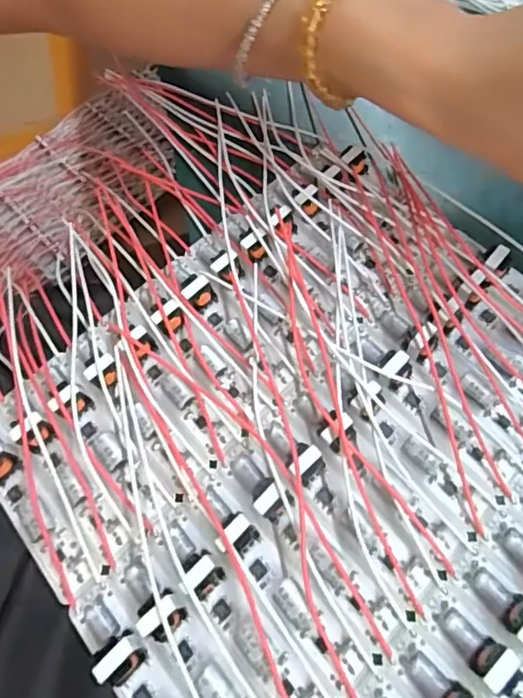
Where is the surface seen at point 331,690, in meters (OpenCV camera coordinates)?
(0.022, 0.095, 0.175)

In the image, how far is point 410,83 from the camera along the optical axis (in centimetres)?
15.8

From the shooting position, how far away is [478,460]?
188 mm

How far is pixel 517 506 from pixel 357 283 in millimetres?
95

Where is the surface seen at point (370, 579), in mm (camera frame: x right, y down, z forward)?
(35, 69, 182)

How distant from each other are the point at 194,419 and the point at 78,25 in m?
0.19

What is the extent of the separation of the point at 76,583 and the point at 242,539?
0.06 meters

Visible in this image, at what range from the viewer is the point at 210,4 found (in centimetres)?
19.3

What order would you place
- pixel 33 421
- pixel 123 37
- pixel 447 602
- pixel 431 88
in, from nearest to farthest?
pixel 431 88, pixel 447 602, pixel 33 421, pixel 123 37

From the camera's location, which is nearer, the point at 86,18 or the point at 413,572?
the point at 413,572

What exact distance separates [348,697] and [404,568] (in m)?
0.04

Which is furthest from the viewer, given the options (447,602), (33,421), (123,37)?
(123,37)

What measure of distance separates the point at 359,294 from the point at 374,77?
0.08 m

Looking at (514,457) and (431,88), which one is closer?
(431,88)

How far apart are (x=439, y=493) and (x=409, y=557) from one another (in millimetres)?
22

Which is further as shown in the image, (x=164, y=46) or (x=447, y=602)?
(x=164, y=46)

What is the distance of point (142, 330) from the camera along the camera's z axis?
0.684ft

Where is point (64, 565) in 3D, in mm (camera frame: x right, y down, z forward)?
(-62, 66, 195)

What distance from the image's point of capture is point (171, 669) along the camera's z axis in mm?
183

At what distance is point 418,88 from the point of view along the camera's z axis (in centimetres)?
15.8

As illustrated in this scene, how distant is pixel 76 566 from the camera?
0.640 feet

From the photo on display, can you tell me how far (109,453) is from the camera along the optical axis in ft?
0.65

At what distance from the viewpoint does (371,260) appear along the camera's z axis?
0.22 meters
